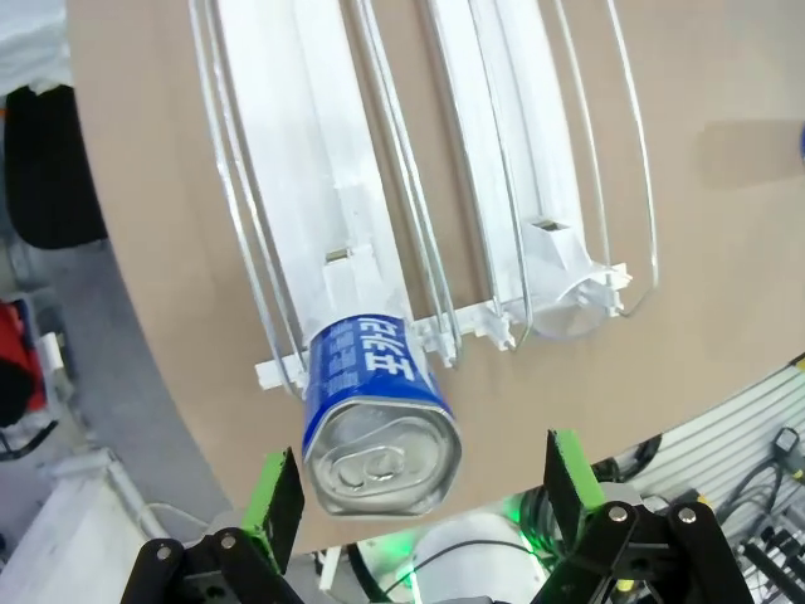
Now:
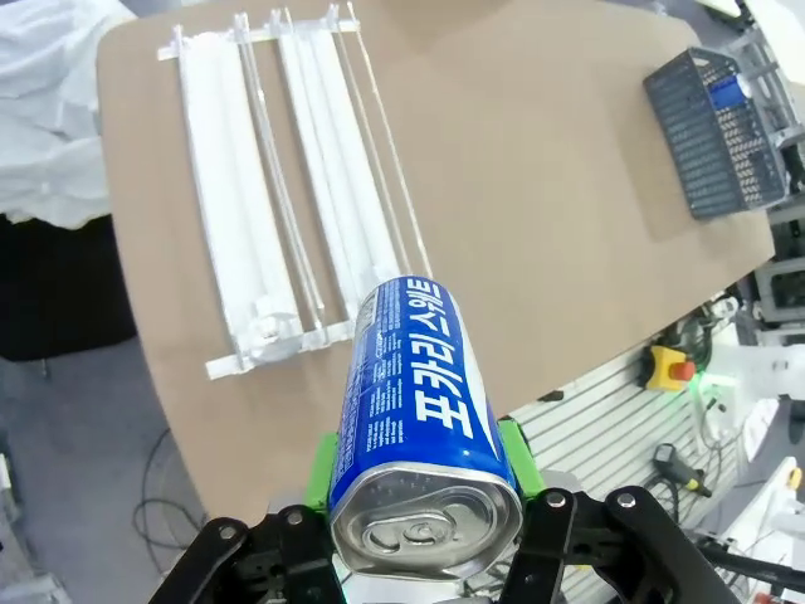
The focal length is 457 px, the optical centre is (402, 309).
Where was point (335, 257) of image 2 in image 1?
[479, 192]
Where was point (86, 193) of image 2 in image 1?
hidden
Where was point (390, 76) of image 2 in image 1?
out of view
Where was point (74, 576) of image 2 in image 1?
[130, 451]
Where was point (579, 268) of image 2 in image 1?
[797, 239]
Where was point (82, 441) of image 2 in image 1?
hidden
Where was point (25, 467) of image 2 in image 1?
[79, 341]
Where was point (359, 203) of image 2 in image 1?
[529, 95]
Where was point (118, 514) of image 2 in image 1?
hidden
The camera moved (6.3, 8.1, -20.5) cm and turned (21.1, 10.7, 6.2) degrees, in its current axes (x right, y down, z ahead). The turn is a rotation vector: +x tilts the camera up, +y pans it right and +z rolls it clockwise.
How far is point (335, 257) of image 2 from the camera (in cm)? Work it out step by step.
In image 1: (479, 192)
Lens distortion: small
Without the rotation = (479, 192) rotated by (-21.1, -10.7, -6.2) degrees = (388, 361)
Parallax in y = 361 − 257 = 104 px
Pixels from centre = 361 − 309 = 52 px
Depth = (focal length × move down − pixels from centre × move ahead) / parallax = (457 × 8.1 − 52 × (-20.5)) / 104 = (3701.7 − (-1066)) / 104 = 4767.7 / 104 = 45.8 cm
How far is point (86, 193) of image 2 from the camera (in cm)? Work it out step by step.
In image 1: hidden, so can't triangulate
Estimated depth ≈ 75.1 cm
